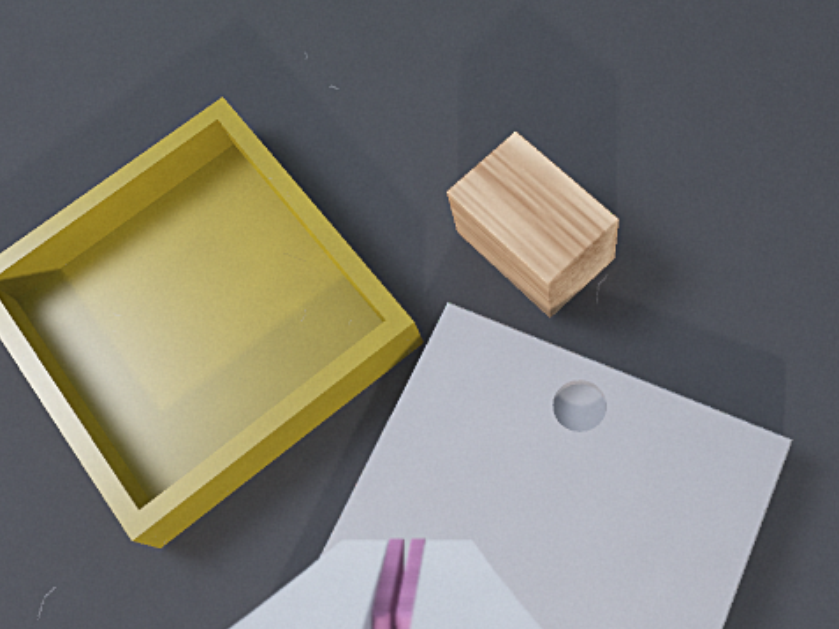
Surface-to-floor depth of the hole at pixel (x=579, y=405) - 4 millimeters
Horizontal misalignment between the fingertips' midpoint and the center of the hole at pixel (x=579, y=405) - 59 millimeters
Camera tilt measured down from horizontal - 66°
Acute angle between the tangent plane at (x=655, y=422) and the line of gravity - 90°
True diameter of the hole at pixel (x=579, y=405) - 15 millimeters
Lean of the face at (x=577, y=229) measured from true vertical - 90°
